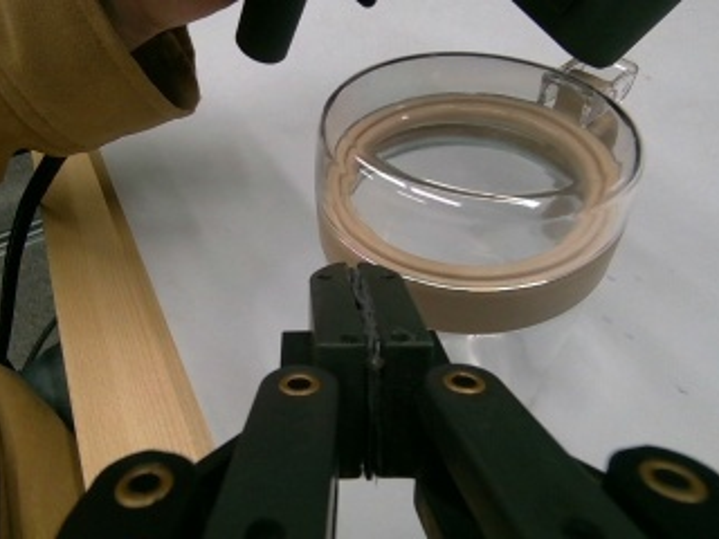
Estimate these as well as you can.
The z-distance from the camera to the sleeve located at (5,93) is 19 centimetres.
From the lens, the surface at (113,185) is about 28 centimetres away.
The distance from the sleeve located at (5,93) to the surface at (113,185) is 9 centimetres.
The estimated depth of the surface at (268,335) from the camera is 21 centimetres.
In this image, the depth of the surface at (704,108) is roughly 30 centimetres.
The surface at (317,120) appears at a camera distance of 31 centimetres.
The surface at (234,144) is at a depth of 30 centimetres.
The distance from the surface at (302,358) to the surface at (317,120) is 25 centimetres.
